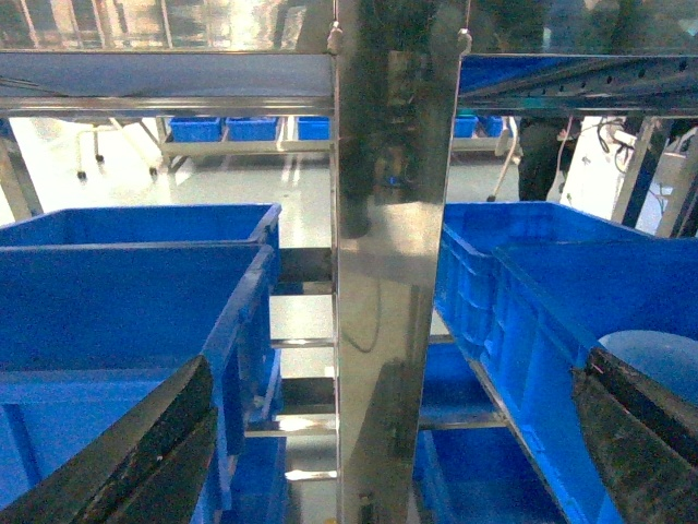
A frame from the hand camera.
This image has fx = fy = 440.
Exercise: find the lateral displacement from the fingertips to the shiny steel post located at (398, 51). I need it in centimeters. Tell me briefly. Close to 0.4 centimetres to the right.
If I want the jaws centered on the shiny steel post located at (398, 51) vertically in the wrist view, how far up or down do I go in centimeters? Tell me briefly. Should be 6.1 centimetres up.
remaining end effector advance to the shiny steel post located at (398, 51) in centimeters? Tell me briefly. Close to 6.8 centimetres.
